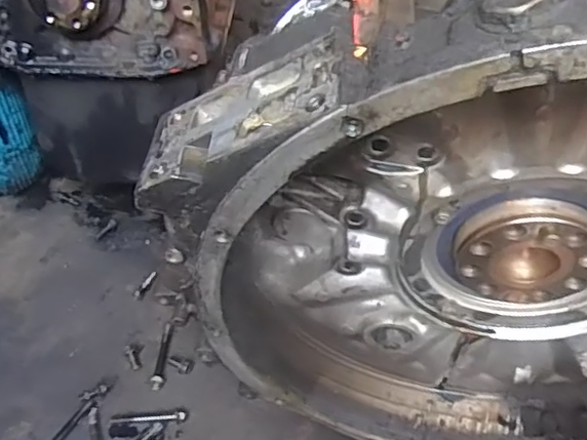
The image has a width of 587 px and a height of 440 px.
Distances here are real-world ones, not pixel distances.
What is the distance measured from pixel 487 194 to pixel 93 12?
1.780 feet

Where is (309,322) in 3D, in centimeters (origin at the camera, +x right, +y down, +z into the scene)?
(1.7, 10.9, 64.9)

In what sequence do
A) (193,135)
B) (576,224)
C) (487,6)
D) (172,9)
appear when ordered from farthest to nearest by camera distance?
(172,9) → (576,224) → (193,135) → (487,6)

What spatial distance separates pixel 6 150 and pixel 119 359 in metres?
0.411

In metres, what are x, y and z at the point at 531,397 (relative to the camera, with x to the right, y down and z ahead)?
(0.266, 0.198, 0.696)

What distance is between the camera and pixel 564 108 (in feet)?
1.261

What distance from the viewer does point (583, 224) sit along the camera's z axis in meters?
0.482

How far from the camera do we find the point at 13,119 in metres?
0.943

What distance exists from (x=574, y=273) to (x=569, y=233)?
55 mm

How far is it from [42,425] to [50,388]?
0.171 ft

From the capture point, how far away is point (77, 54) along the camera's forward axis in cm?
81.1

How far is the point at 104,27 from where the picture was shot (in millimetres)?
761

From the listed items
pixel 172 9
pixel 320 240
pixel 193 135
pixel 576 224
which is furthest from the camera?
pixel 172 9

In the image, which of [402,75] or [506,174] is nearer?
[402,75]

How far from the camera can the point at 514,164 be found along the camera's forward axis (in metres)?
0.432

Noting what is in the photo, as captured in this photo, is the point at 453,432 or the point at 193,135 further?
the point at 453,432

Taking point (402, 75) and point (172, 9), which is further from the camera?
point (172, 9)

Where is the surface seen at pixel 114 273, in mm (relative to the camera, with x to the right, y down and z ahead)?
(-288, 85, 960)

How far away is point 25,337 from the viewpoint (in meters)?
0.895

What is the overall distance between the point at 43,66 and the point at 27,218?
0.301 m

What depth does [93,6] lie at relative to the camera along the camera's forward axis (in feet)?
2.398

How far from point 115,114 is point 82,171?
13.7 cm

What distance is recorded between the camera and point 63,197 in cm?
103.6
